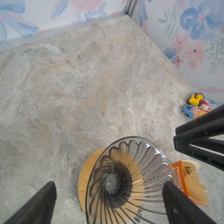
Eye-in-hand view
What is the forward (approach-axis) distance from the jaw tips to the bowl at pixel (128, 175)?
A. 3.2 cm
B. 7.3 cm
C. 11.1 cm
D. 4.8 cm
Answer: B
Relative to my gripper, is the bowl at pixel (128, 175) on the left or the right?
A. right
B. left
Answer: A
